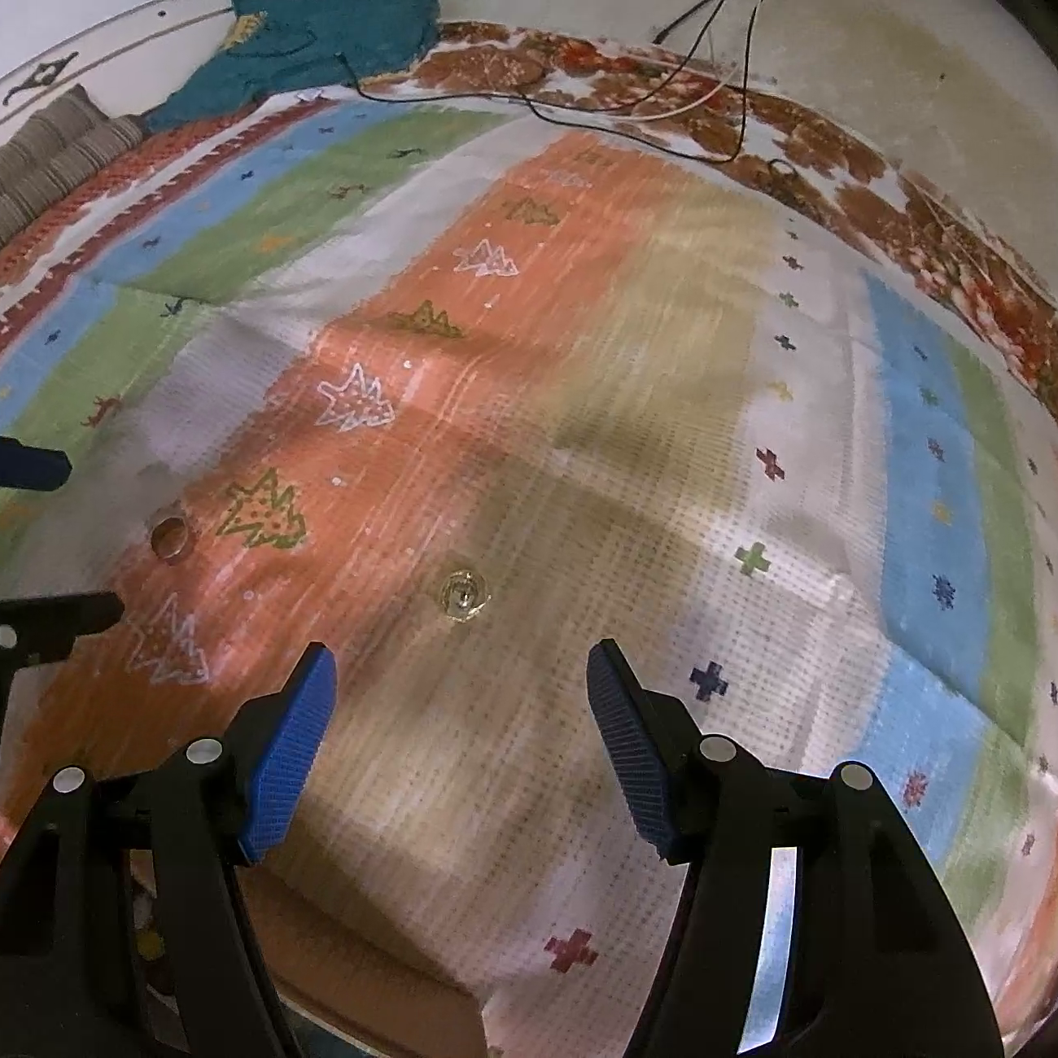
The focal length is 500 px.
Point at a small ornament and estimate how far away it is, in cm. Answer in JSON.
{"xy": [464, 595], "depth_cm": 18.7}
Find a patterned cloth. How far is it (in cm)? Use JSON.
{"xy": [635, 343], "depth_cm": 24.4}
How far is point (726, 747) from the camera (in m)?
0.073
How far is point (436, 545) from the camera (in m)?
0.196
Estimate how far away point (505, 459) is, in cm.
21.1
